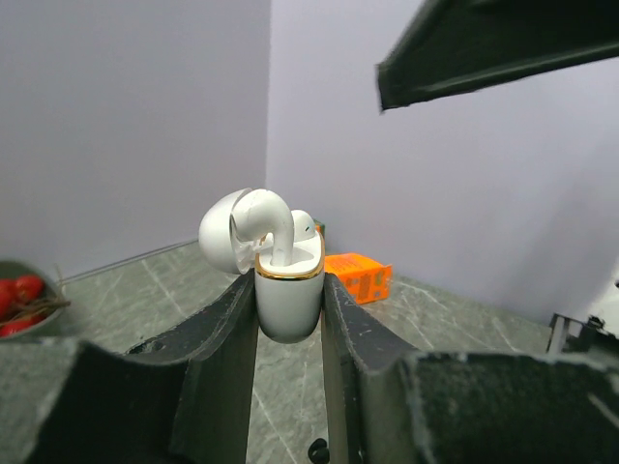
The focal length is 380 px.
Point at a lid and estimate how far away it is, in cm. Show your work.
Pixel: (230, 255)
Opposite edges: (222, 198), (231, 273)
Apparent size = √((231 − 222)² + (273 − 198)²) = 76 px
True size ≈ 2.3 cm
Depth = focal length × true size / apparent size = 380 × 2.3 / 76 = 11.5 cm
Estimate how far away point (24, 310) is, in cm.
49.4
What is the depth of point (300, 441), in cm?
40.5
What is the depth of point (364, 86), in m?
0.781
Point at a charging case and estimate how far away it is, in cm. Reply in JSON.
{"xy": [288, 290], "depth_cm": 11.4}
